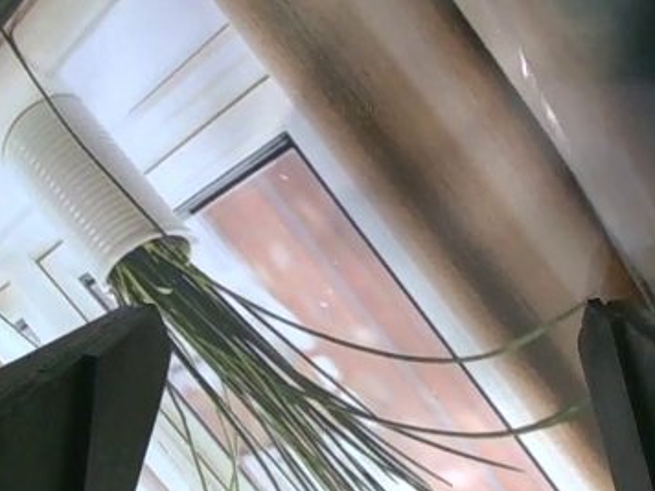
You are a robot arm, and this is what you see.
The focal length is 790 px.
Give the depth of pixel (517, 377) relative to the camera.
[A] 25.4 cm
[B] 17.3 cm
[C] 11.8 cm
B
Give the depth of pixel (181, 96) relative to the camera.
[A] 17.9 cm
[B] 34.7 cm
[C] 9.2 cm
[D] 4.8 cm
A
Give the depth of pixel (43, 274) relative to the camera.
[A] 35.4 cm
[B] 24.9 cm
B
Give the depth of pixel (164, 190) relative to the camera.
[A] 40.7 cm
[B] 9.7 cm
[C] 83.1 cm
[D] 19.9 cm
D
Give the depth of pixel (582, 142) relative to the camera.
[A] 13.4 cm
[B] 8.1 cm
A
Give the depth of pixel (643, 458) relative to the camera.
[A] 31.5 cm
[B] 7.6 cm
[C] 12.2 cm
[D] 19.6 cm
C
